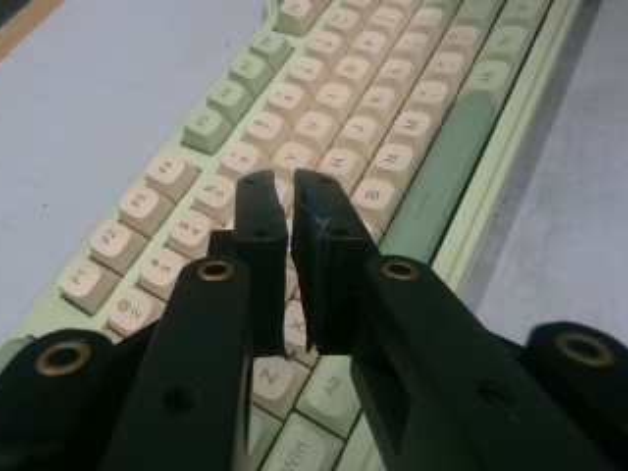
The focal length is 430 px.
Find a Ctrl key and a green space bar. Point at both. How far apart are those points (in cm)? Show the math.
Ctrl key: at (305, 450), depth ~ 12.2 cm
Green space bar: at (418, 226), depth ~ 15.0 cm
Gap in the image plane ~ 7.8 cm
Depth gap = 15.0 - 12.2 = 2.8 cm
Total distance = sqrt(gap in the image plane**2 + depth gap**2) = sqrt(7.8**2 + 2.8**2) = 8.3 cm
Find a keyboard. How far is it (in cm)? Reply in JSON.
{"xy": [375, 93], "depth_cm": 18.5}
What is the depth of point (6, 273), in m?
0.23
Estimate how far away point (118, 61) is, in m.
0.31
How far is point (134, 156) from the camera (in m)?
0.25
